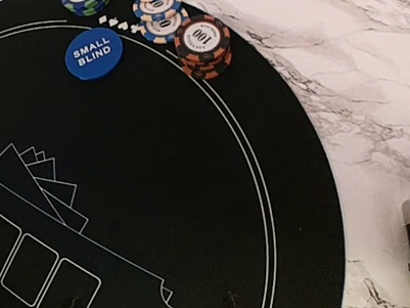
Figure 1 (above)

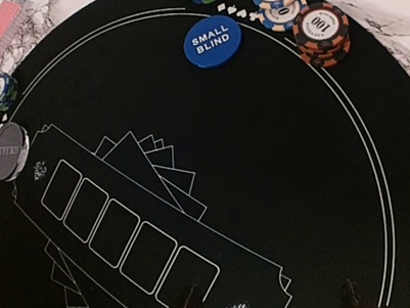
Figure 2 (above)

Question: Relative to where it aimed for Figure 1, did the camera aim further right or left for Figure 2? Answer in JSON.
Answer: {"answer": "left"}

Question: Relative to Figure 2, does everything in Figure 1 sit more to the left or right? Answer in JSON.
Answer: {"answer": "left"}

